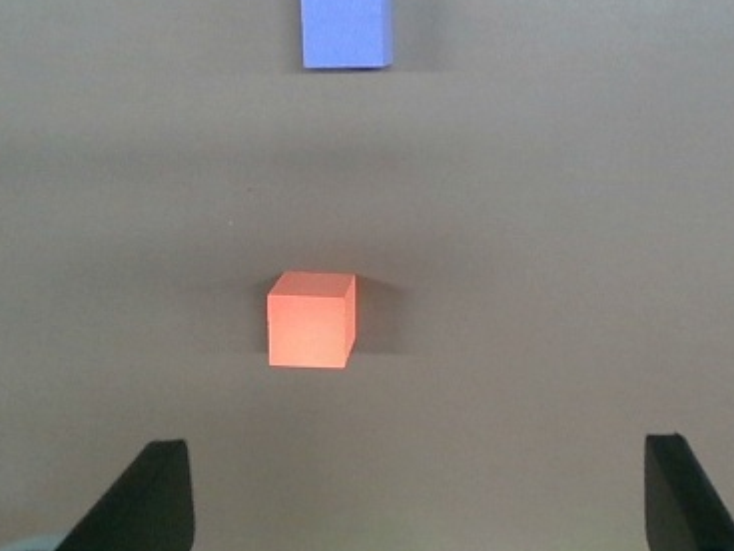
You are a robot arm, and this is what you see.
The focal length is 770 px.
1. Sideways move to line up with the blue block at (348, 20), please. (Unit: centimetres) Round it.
Best guess: 7 cm left.
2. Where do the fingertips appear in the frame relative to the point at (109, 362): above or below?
In the frame, the fingertips are below the point at (109, 362).
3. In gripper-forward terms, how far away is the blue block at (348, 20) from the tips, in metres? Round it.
About 0.42 m, forward only.
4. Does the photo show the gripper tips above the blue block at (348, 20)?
No.
